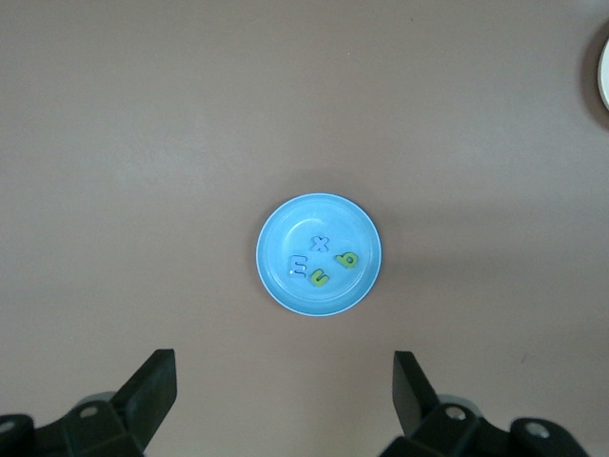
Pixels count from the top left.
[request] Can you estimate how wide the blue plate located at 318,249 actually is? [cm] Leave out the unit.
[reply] 20.0
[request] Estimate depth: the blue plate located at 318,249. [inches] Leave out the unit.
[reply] 24.0
